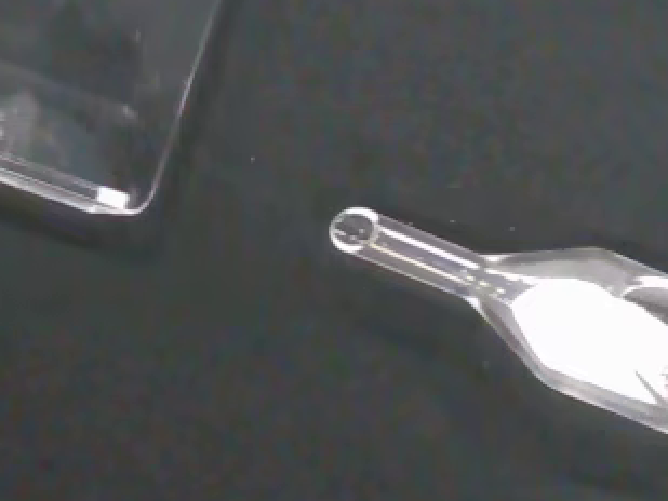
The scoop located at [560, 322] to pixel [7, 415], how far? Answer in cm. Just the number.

13.3

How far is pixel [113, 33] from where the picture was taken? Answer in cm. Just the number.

31.9

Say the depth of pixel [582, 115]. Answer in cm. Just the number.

34.8

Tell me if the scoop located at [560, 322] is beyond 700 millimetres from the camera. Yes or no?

No.

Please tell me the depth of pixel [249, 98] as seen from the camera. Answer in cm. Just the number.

32.6

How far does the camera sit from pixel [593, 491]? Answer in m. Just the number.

0.327

